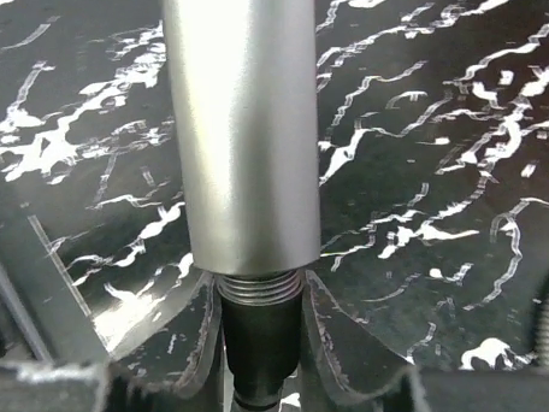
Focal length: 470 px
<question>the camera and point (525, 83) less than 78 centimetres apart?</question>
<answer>Yep</answer>
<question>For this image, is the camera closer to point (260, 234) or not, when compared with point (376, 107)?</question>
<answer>Yep</answer>
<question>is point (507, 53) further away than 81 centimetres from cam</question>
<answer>Nope</answer>
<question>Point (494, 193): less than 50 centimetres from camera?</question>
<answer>Yep</answer>
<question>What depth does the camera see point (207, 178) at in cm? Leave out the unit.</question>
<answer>10</answer>
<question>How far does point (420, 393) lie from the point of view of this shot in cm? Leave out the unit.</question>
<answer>3</answer>
